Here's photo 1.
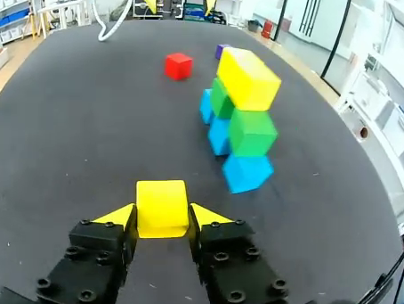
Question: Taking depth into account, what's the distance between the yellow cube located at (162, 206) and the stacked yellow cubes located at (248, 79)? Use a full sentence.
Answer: In the real scene, the yellow cube located at (162, 206) and the stacked yellow cubes located at (248, 79) are separated by 105 millimetres, point to point.

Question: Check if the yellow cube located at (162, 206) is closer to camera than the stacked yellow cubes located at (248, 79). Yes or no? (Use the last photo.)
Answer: Yes.

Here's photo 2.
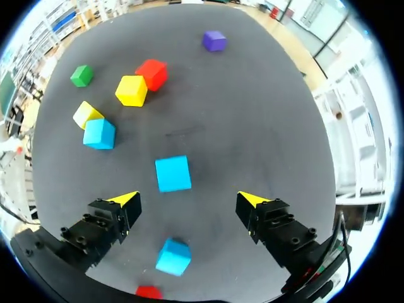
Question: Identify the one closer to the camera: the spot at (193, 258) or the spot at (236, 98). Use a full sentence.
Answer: Between the spot at (236, 98) and the spot at (193, 258), the nearer to the camera turns out to be the spot at (193, 258).

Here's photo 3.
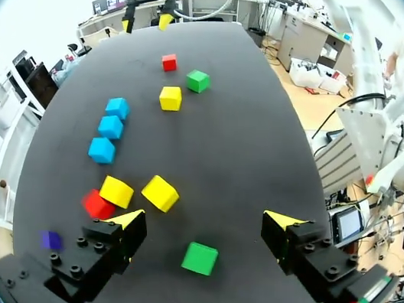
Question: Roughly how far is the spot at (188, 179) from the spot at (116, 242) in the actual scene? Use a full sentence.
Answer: Measured point to point, the spot at (188, 179) and the spot at (116, 242) are 158 millimetres apart.

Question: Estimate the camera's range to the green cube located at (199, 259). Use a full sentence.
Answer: In this image, the depth of the green cube located at (199, 259) is roughly 142 millimetres.

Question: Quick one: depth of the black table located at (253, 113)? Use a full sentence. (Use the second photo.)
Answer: The estimated depth of the black table located at (253, 113) from the camera is 172 millimetres.

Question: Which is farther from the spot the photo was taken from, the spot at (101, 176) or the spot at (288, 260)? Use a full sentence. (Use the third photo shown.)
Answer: Of the spot at (101, 176) and the spot at (288, 260), the camera is farther from the spot at (101, 176).

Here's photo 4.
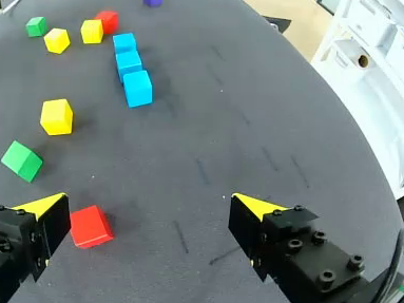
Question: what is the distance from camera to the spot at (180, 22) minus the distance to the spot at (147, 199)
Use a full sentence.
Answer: Measured from the camera, the spot at (180, 22) sits behind the spot at (147, 199) by 150 millimetres.

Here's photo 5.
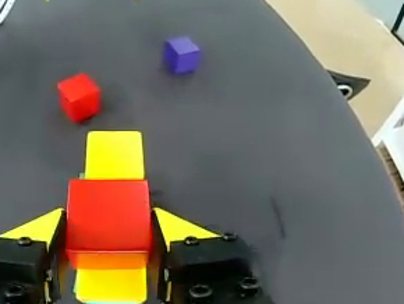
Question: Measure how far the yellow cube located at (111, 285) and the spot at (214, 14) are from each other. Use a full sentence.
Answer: From the yellow cube located at (111, 285) to the spot at (214, 14) it is 428 millimetres.

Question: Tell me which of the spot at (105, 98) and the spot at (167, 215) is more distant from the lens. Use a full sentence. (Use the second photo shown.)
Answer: In terms of distance to the camera, between the spot at (105, 98) and the spot at (167, 215) the larger belongs to the spot at (105, 98).

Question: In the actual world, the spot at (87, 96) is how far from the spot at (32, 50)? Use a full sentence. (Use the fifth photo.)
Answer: The 3D distance between the spot at (87, 96) and the spot at (32, 50) comes to 139 millimetres.

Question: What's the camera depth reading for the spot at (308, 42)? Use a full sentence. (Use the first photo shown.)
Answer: The depth of the spot at (308, 42) is 3120 millimetres.

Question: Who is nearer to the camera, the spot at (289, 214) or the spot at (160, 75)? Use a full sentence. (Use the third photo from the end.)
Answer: Comparing the spot at (289, 214) with the spot at (160, 75), the nearer to the camera is the spot at (289, 214).

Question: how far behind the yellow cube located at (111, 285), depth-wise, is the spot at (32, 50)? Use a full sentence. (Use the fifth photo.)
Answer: From the viewpoint, the spot at (32, 50) is farther than the yellow cube located at (111, 285) by approximately 192 millimetres.

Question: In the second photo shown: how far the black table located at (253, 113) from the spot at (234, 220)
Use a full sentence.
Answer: The distance from the black table located at (253, 113) to the spot at (234, 220) is 145 millimetres.

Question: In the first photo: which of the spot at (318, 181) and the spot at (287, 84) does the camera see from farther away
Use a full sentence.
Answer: Comparing the spot at (318, 181) with the spot at (287, 84), the object at greater depth is the spot at (287, 84).

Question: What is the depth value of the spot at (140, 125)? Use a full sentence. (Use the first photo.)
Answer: The distance between the lens and the spot at (140, 125) is 195 millimetres.

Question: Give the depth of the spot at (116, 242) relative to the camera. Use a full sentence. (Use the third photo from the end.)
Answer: The distance from the camera to the spot at (116, 242) is 61 millimetres.

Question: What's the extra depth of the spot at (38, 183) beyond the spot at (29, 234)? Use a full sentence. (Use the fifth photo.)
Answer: Along the optical axis, the spot at (38, 183) is offset behind the spot at (29, 234) by 141 millimetres.

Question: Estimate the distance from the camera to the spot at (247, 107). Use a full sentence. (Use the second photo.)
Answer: The z-distance from the camera to the spot at (247, 107) is 173 millimetres.

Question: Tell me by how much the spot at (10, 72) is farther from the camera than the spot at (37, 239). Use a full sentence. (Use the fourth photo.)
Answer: The distance from the camera to the spot at (10, 72) exceeds that to the spot at (37, 239) by 187 millimetres.

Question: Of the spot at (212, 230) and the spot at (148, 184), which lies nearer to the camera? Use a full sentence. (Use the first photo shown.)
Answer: Between the spot at (212, 230) and the spot at (148, 184), the lens is nearest to the spot at (212, 230).

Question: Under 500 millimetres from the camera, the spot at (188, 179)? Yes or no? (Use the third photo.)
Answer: Yes.

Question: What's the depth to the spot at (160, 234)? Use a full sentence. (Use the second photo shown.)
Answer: The spot at (160, 234) is at a depth of 132 millimetres.

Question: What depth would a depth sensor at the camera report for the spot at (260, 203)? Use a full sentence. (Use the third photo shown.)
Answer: The distance from the camera to the spot at (260, 203) comes out to 199 millimetres.

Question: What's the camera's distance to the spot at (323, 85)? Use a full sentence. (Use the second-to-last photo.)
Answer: In camera coordinates, the spot at (323, 85) has a depth of 353 millimetres.

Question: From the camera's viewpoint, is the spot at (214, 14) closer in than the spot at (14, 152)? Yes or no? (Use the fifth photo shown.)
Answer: No.

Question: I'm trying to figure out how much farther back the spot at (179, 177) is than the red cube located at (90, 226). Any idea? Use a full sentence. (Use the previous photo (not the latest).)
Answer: Along the optical axis, the spot at (179, 177) is offset behind the red cube located at (90, 226) by 69 millimetres.

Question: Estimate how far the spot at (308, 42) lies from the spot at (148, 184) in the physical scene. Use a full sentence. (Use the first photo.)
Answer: As the crow flies, the spot at (148, 184) to the spot at (308, 42) is 4524 millimetres.

